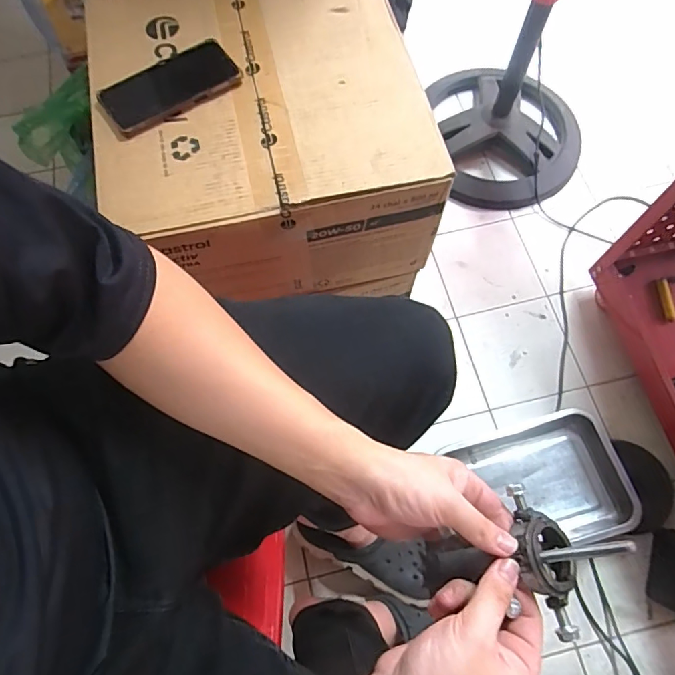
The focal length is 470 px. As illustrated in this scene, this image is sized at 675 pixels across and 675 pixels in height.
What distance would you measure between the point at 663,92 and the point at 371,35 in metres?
1.527

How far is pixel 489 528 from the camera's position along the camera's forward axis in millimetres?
319

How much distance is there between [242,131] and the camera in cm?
56.8

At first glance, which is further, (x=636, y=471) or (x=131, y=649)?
(x=636, y=471)

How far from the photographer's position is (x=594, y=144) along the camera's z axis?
1.822 metres

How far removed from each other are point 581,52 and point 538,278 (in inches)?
45.69

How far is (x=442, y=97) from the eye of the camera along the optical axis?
1.222 m

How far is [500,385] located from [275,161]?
63.9 cm

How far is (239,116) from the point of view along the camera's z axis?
57.8cm

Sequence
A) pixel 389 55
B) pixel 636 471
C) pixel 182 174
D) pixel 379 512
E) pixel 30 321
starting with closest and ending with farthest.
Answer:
pixel 30 321 → pixel 379 512 → pixel 182 174 → pixel 389 55 → pixel 636 471

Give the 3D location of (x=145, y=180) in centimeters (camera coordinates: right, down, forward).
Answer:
(-22.1, -18.1, 54.5)

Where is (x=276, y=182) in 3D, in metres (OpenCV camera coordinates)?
(-0.069, -0.176, 0.535)

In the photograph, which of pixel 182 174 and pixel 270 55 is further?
pixel 270 55

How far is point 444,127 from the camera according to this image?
1136 mm

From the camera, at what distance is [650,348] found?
91.6cm

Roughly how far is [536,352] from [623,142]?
1315 millimetres

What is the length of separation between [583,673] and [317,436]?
0.793 meters

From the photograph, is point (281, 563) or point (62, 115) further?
point (62, 115)

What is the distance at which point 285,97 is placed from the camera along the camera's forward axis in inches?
23.17

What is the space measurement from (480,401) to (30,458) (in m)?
0.806

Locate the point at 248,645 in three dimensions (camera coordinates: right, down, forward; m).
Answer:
(-0.070, 0.243, 0.374)

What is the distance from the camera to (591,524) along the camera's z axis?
0.820 m

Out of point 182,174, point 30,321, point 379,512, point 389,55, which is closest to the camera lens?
point 30,321
